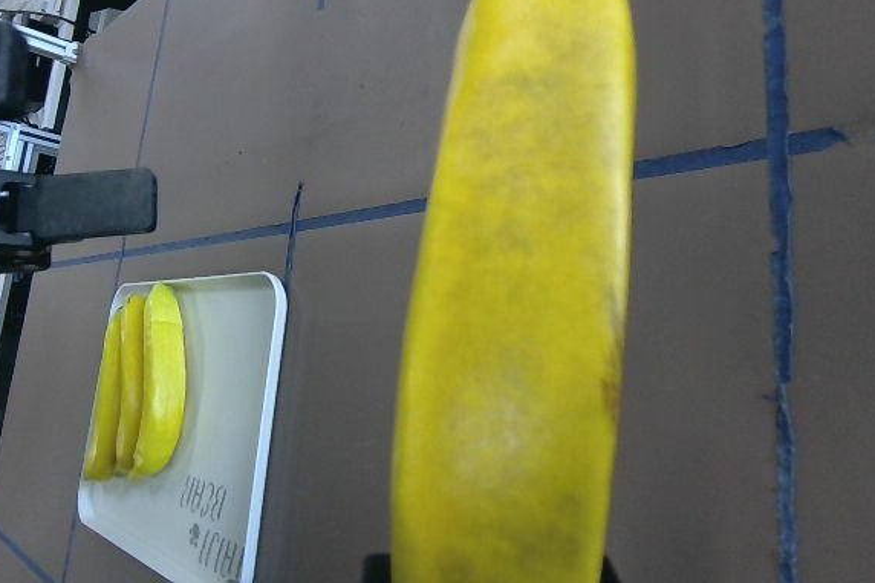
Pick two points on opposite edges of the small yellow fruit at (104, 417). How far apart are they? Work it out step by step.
True size ~ 17.5 cm
Opposite edges: (97, 479), (118, 312)
Size in pixels = sqrt((118 - 97)**2 + (479 - 312)**2) = 168 px
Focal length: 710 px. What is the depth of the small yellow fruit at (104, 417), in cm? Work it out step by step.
Distance from the camera = focal length * true size / size in pixels = 710 * 17.5 / 168 = 74.0 cm
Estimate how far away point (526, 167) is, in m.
0.114
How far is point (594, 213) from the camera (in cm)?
11.1
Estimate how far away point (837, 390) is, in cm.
28.1
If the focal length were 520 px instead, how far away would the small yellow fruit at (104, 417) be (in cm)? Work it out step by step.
Distance from the camera = focal length * true size / size in pixels = 520 * 17.5 / 168 = 54.2 cm
